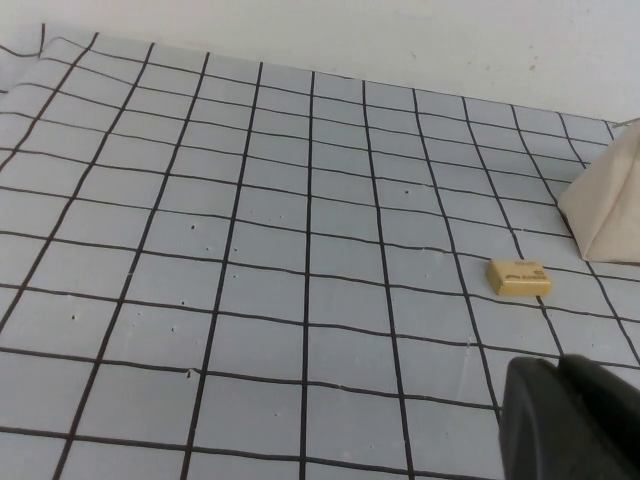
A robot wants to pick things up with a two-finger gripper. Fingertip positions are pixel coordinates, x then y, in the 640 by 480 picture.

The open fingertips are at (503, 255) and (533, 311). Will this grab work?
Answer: Yes

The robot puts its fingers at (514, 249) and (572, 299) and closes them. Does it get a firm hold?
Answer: No

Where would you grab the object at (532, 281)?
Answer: [[462, 274], [567, 287]]

